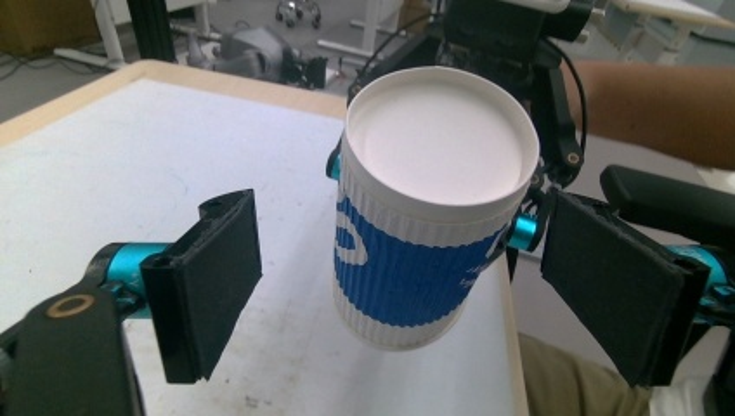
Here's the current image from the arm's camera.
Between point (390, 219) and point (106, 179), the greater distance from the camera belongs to point (106, 179).
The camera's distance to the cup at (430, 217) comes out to 104 millimeters.
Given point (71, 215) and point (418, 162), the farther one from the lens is point (71, 215).
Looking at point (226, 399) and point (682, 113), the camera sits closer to point (226, 399).
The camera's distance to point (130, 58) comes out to 2047 millimeters.
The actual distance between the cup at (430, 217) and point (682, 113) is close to 292 millimeters.
